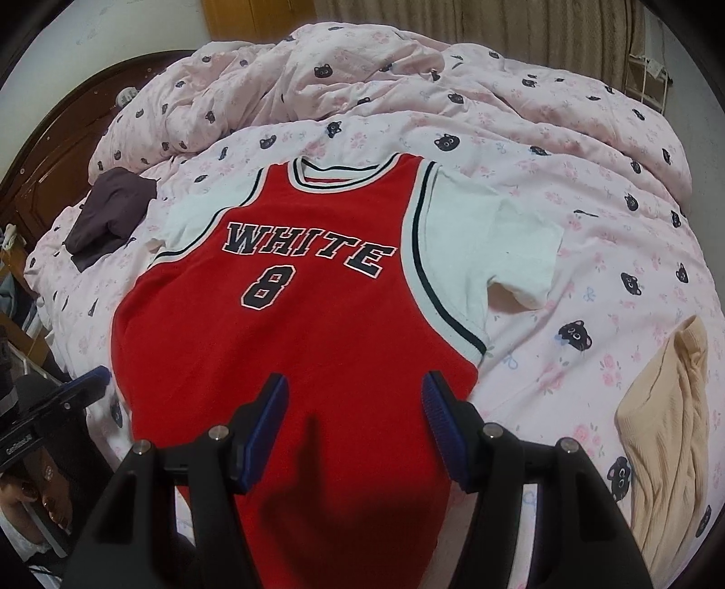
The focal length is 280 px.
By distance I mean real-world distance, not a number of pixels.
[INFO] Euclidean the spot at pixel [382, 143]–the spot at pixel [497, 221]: 18.1 cm
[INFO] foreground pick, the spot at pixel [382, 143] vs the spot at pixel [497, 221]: The spot at pixel [497, 221]
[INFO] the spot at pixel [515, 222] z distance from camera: 23.2 cm
